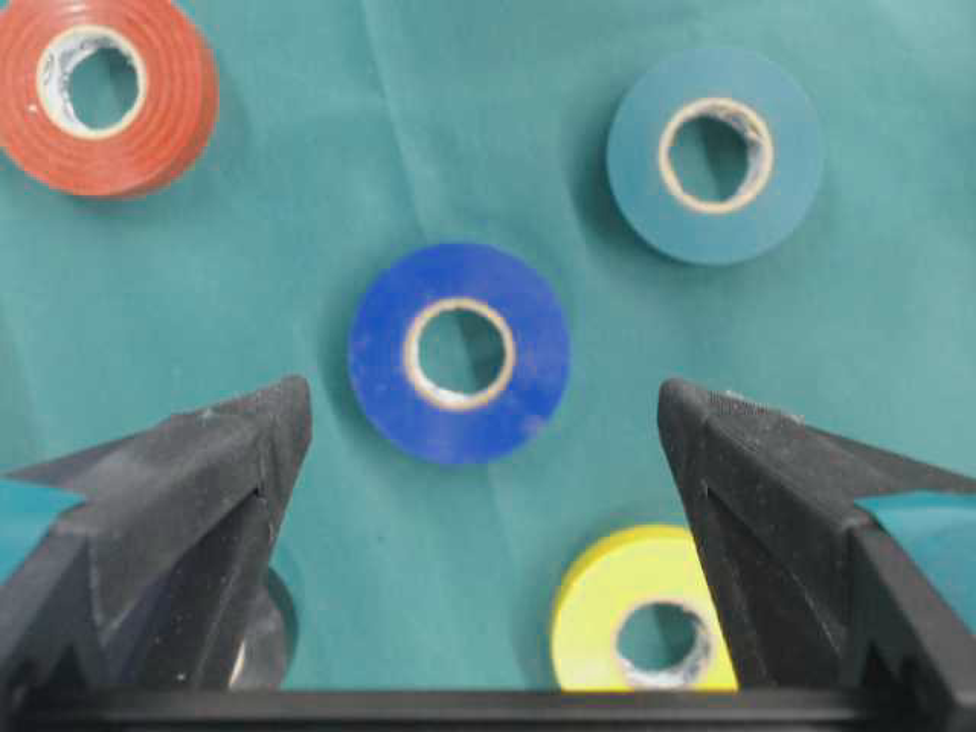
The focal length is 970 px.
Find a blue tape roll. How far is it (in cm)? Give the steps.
Location: (449, 427)
Edges: (349, 354), (568, 354)
Size in the image = 568 - 349 = 219 px
Real size ≈ 7.3 cm
Depth = focal length × real size / size in the image = 970 × 7.3 / 219 = 32.3 cm
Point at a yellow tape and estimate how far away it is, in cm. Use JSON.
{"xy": [645, 565], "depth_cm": 32.9}
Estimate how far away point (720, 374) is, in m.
0.343
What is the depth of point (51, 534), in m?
0.092
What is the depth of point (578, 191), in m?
0.339
